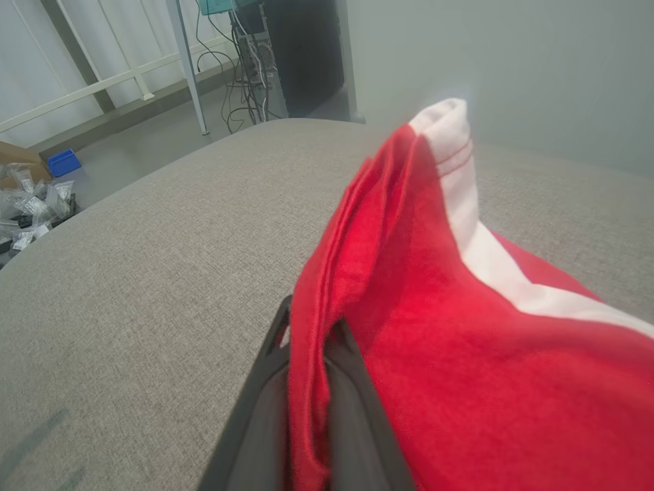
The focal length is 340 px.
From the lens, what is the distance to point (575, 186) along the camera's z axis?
0.275m

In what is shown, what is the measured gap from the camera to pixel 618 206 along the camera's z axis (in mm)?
243

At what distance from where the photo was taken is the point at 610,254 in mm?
207

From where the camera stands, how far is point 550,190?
27.6 cm

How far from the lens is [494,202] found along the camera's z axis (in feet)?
0.902

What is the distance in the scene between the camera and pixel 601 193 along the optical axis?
0.852ft

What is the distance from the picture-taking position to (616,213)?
0.778 feet
